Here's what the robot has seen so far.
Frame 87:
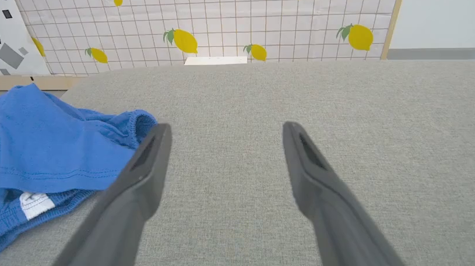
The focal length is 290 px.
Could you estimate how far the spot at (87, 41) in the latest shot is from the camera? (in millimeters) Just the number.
959
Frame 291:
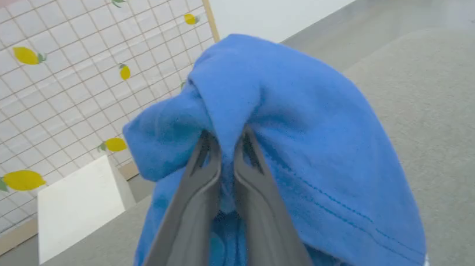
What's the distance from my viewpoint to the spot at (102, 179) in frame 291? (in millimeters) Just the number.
777
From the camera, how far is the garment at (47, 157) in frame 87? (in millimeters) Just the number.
257
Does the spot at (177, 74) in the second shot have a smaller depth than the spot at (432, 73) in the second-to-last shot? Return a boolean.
false
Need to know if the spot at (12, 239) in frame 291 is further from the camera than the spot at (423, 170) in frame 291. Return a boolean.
true
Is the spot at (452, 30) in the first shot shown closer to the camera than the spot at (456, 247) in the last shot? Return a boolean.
false
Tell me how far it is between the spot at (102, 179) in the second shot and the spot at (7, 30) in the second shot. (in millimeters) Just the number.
435
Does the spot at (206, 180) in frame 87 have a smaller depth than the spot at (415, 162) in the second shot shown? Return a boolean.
true
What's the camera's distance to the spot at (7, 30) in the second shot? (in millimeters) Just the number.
554
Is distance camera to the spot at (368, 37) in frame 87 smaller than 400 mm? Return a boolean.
false
